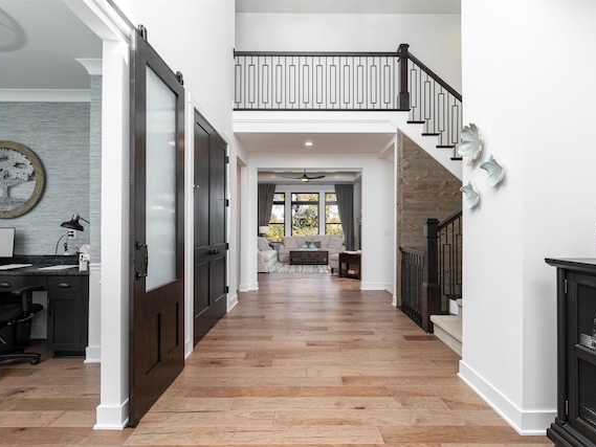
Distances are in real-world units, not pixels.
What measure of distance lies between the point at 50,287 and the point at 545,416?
3939 mm

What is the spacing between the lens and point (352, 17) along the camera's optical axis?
7.12 meters

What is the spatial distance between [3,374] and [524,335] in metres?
3.85

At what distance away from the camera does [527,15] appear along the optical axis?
209cm

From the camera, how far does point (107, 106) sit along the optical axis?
2.22 m

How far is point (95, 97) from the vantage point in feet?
11.2

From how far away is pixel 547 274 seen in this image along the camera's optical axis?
2.09 metres

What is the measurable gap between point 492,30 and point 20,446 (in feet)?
12.3

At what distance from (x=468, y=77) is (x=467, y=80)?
25mm

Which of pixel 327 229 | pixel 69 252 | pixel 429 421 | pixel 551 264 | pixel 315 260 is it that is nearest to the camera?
pixel 551 264

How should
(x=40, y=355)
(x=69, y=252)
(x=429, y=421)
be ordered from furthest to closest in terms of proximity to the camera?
(x=69, y=252)
(x=40, y=355)
(x=429, y=421)

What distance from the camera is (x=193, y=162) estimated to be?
3653mm

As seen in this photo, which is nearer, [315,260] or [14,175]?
[14,175]

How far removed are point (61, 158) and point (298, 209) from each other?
1028cm

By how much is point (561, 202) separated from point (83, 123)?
451 cm

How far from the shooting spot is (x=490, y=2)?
8.09 ft

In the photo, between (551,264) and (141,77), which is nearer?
(551,264)

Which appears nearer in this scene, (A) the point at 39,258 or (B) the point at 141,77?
(B) the point at 141,77

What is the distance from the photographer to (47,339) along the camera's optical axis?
3432 mm

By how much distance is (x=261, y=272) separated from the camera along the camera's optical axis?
978cm

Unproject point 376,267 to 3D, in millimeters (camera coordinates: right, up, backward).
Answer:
(1484, -830, -7001)

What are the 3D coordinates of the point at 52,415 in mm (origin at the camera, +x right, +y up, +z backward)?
(-1535, -1203, -2393)

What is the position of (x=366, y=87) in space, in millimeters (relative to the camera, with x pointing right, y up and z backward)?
(1169, 2330, -6371)
